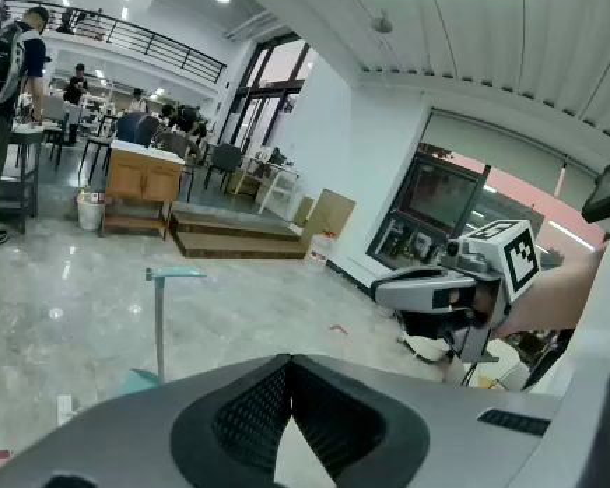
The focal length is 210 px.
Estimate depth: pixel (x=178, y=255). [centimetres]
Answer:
160.3 centimetres
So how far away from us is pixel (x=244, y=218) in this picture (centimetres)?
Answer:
258.1 centimetres
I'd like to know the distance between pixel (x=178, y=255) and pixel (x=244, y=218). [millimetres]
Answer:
1104 millimetres
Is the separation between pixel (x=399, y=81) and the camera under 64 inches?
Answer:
no
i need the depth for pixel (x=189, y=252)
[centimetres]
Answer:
162.5 centimetres
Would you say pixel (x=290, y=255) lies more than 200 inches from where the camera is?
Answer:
no
